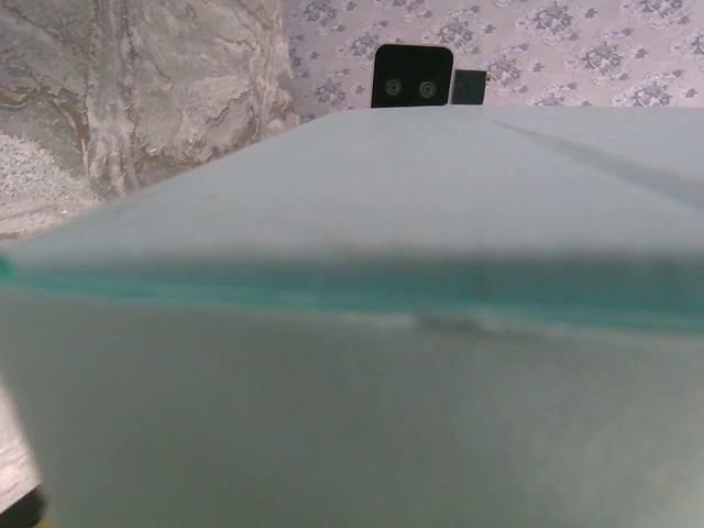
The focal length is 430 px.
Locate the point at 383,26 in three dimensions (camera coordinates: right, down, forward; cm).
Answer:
(3.7, -33.8, 61.0)

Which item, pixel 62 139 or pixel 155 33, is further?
pixel 155 33

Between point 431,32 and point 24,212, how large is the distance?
553 mm

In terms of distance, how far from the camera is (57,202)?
0.816ft

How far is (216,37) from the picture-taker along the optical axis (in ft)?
1.366

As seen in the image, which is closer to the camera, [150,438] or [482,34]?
[150,438]

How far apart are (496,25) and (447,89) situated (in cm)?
45.6

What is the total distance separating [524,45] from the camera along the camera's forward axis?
0.582m

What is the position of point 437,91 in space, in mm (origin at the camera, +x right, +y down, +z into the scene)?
(41, -89, 221)

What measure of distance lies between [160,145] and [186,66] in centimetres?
8.6

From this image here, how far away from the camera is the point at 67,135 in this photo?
256mm

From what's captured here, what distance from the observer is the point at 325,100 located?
0.654 metres

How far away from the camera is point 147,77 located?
324 mm

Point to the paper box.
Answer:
(440, 220)

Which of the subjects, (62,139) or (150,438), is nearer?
(150,438)

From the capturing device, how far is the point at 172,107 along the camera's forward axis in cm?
35.1

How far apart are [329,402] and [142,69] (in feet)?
1.169

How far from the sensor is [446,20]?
0.593 m
